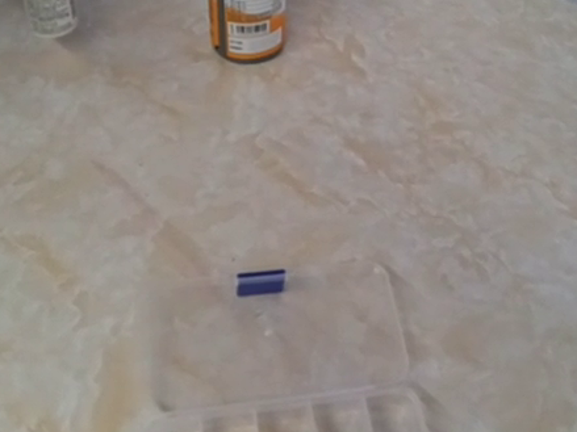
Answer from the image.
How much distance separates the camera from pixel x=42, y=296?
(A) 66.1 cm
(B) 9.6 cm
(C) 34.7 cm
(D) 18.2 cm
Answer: (C) 34.7 cm
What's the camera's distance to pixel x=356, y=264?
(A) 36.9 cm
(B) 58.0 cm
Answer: (A) 36.9 cm
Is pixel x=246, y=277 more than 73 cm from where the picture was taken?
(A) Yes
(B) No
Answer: (B) No
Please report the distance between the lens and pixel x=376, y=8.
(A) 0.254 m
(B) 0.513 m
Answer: (B) 0.513 m
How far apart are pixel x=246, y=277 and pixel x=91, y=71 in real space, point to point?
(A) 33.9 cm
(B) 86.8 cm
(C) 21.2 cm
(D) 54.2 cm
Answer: (C) 21.2 cm
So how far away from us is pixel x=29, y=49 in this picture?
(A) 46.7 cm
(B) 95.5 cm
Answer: (A) 46.7 cm
